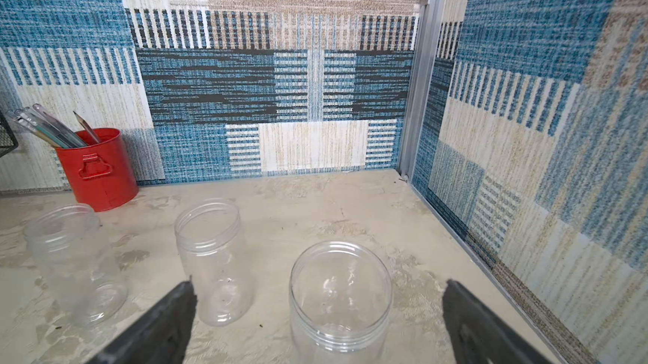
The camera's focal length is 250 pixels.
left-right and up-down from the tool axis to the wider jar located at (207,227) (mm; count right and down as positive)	(-115, 87)
